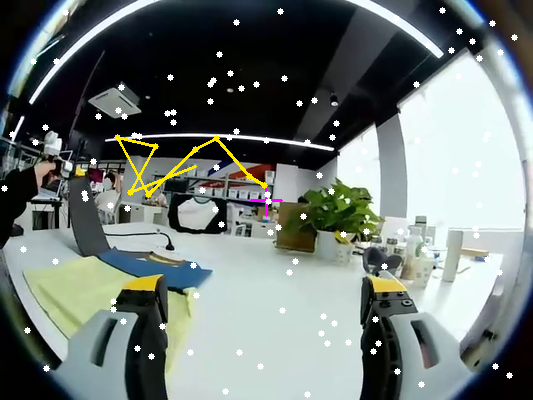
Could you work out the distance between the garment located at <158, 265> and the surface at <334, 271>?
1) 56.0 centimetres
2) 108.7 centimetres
1)
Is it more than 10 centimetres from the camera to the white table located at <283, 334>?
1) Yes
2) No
1)
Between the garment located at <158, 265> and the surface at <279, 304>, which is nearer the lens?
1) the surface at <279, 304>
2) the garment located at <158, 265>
1)
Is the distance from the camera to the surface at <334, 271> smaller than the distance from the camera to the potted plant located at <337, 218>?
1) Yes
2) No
1)
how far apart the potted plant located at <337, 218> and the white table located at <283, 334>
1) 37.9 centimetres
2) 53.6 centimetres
2)
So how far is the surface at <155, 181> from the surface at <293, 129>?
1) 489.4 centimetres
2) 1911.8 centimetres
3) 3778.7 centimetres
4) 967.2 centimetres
1)
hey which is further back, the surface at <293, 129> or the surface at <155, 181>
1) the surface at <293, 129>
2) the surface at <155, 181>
2)
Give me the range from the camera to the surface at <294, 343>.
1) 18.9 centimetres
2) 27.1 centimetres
1)
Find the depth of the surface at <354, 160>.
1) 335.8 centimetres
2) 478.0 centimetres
1)
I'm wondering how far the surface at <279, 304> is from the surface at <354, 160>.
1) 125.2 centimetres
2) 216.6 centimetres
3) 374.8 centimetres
3)
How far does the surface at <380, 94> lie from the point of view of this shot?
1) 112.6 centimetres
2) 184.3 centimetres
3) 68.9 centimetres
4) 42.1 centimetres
2)
